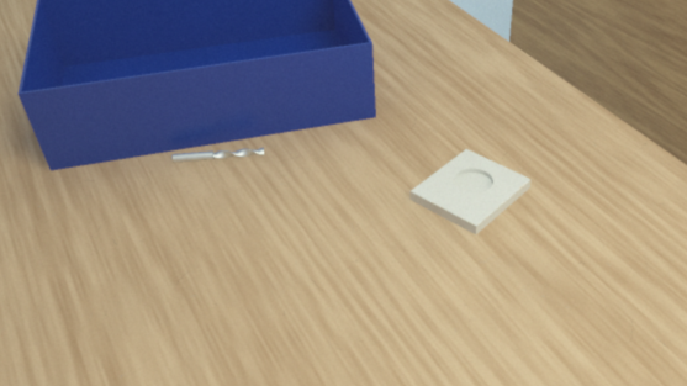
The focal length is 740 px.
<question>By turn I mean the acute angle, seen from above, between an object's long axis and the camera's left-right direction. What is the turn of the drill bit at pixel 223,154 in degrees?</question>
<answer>3°</answer>
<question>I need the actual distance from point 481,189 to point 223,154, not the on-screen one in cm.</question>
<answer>21.1 cm</answer>
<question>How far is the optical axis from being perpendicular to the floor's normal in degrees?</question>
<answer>39°</answer>
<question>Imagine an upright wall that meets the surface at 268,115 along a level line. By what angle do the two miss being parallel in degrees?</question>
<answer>0°</answer>
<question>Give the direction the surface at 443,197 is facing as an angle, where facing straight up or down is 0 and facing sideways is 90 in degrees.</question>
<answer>0°</answer>
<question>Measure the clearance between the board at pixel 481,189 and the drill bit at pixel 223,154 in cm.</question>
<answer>13.2 cm</answer>
